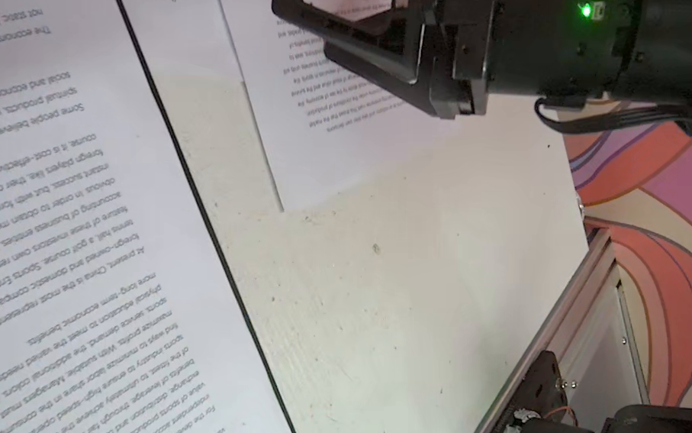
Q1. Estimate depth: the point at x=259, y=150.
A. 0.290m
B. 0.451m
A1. A. 0.290m

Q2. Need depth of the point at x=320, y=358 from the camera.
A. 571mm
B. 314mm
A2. B. 314mm

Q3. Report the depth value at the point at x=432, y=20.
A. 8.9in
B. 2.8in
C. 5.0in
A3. A. 8.9in

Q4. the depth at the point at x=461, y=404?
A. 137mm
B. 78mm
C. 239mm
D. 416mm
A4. D. 416mm

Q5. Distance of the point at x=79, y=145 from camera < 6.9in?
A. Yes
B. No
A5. B. No

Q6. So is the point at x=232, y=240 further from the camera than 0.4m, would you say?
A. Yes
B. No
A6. B. No

